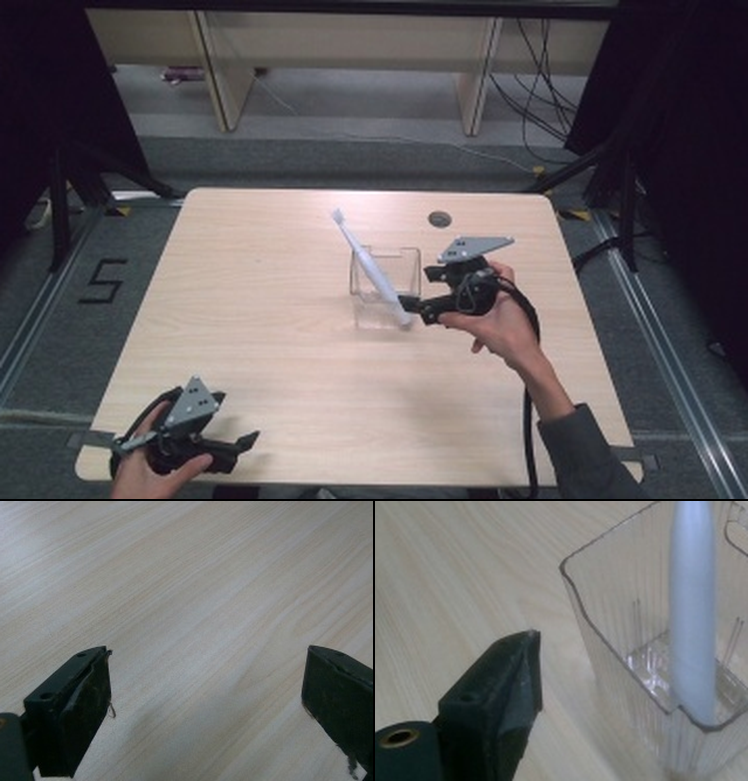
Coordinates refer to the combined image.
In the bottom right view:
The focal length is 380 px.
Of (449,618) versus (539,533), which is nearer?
(449,618)

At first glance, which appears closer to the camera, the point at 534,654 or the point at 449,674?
the point at 534,654

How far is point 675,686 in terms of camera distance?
0.646ft

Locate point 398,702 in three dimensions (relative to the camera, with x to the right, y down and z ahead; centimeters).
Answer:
(-11.0, 4.2, 28.6)

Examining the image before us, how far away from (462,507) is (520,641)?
1.180 feet

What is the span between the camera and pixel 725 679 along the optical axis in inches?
9.73

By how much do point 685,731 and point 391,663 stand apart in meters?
0.237

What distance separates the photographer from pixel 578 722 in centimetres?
25.3

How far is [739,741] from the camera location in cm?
17.4

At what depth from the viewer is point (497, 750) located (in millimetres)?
73

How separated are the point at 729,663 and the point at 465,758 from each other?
21.9 cm

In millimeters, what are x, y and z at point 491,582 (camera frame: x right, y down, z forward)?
(-57, -50, 339)

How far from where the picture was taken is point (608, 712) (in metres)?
0.253

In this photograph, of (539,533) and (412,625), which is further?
(539,533)

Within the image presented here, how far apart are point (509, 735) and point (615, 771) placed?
16.8 centimetres

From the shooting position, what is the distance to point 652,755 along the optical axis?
0.231 metres

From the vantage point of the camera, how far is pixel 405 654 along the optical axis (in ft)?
1.015
